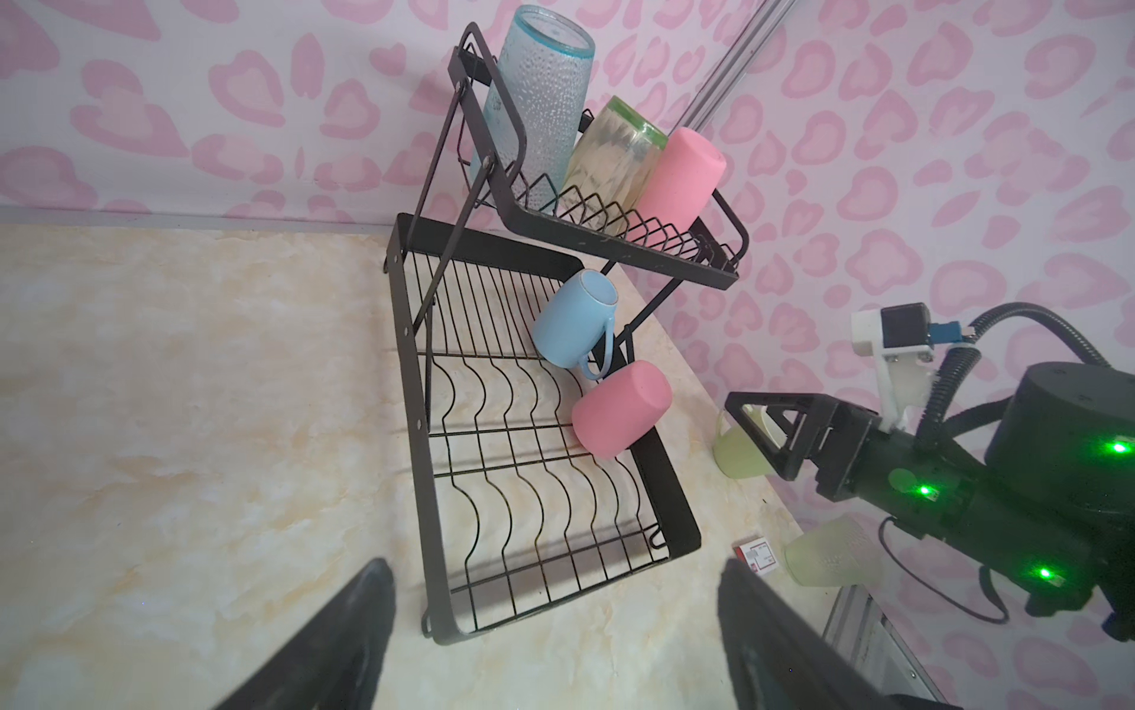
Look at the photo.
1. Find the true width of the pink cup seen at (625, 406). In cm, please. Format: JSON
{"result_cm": 7.1}
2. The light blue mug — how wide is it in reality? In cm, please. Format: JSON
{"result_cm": 9.1}
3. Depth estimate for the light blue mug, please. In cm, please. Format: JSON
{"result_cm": 47.1}
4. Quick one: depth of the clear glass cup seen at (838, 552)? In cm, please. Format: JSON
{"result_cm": 52.9}
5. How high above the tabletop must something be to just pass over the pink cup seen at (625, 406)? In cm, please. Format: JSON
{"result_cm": 12.9}
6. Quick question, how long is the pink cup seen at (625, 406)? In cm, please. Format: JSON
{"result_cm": 12.0}
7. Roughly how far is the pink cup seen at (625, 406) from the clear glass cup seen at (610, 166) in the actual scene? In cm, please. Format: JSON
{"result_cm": 22.3}
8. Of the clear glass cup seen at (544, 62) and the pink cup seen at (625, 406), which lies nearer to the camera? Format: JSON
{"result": "clear glass cup"}
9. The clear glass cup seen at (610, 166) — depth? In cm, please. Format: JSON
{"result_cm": 34.3}
